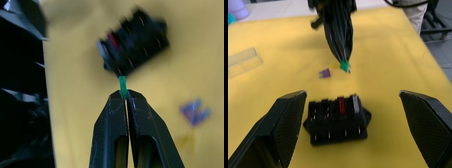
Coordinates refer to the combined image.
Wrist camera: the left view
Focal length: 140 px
The additional distance from the camera to the surface at (x=44, y=47), beyond the green fuse at (x=122, y=84), is 14.8 centimetres.
Between the green fuse at (x=122, y=84) and the surface at (x=148, y=58), the distance is 6.2 centimetres.
The camera is separated from the surface at (x=168, y=62) by 13.5 centimetres.
Of the pair the surface at (x=148, y=33) and the surface at (x=96, y=137), the one farther out is the surface at (x=148, y=33).
In this image, the depth of the surface at (x=186, y=117) is roughly 11.3 centimetres.
